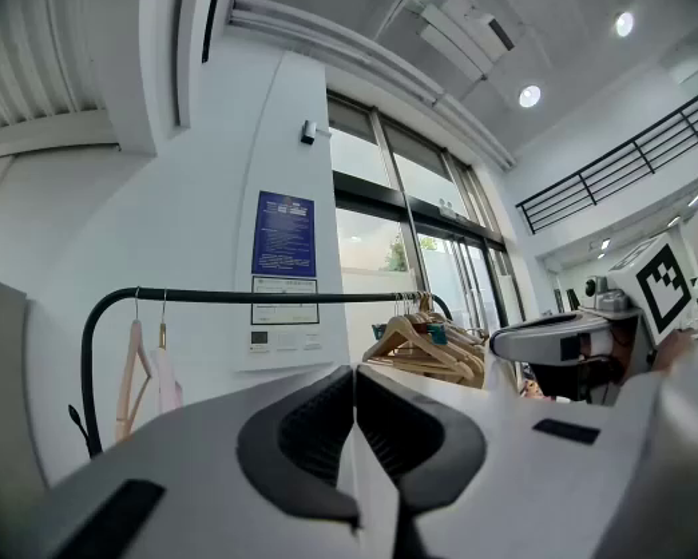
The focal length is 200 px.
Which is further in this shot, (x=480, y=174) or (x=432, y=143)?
(x=480, y=174)

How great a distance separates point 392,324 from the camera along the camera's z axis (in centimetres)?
59.9

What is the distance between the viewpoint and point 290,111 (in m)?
1.228

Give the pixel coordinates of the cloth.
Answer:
[359,482]

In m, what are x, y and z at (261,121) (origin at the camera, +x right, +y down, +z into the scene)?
(-0.598, -1.063, 1.080)

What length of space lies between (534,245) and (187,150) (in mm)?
5786

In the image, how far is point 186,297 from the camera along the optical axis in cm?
34.7

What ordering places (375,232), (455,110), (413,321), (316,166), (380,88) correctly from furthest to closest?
1. (455,110)
2. (380,88)
3. (375,232)
4. (316,166)
5. (413,321)

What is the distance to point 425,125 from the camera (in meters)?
2.939

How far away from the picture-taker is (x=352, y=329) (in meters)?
1.352

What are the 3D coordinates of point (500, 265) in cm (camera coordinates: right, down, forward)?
(275.9, -23.3, 315.1)

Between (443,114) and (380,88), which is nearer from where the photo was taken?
(380,88)

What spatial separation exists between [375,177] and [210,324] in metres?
2.128

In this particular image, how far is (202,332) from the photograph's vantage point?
674 millimetres

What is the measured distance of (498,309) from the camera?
252.7cm

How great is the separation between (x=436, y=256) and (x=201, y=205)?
2.118 meters

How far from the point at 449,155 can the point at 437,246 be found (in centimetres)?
264.8

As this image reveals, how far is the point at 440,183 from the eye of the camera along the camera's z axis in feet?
9.732
